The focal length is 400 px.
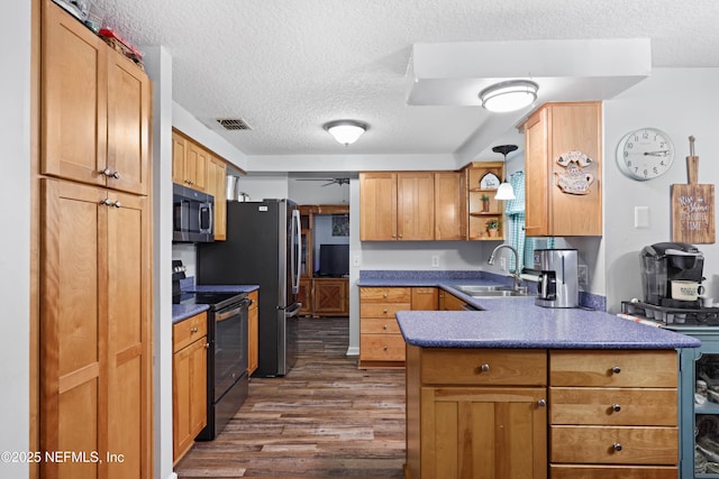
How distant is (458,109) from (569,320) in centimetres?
169

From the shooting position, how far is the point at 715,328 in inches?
77.7

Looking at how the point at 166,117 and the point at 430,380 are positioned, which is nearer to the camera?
the point at 430,380

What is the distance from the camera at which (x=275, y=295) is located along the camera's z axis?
154 inches

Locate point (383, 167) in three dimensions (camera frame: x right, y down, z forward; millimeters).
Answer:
(274, -814, 4531)

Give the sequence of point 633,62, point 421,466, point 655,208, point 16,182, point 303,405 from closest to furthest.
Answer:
1. point 16,182
2. point 421,466
3. point 633,62
4. point 655,208
5. point 303,405

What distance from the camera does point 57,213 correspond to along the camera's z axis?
133 cm

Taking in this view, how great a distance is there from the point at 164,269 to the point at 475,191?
324cm

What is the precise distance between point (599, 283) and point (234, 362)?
2584mm

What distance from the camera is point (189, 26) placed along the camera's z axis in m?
1.86

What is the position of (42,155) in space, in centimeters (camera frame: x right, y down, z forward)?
(-100, -27, 126)

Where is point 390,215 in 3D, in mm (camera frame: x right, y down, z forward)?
(351, -268, 4547)

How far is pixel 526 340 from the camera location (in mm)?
1656

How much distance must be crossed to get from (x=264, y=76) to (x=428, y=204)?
2598mm

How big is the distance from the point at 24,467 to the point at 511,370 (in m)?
1.71

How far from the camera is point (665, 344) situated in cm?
162

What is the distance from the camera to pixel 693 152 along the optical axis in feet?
7.55

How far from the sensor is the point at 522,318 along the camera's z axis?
218 centimetres

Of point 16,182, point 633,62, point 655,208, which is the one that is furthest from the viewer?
point 655,208

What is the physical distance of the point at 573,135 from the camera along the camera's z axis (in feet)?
7.73

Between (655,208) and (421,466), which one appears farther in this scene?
(655,208)

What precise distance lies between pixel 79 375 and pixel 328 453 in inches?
62.0

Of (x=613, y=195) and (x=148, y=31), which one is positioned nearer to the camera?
(x=148, y=31)
